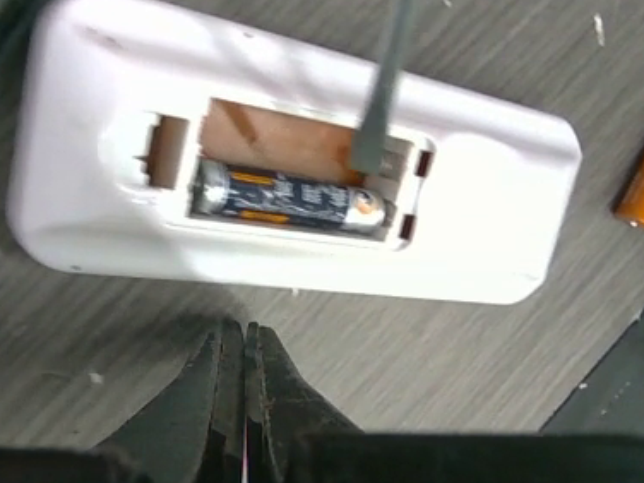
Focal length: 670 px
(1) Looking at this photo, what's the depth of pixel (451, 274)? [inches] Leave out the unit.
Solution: 6.3
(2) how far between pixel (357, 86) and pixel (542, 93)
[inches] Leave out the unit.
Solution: 2.8
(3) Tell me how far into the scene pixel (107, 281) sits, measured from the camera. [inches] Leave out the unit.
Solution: 5.3
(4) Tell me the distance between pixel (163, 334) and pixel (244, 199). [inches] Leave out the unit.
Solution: 1.5
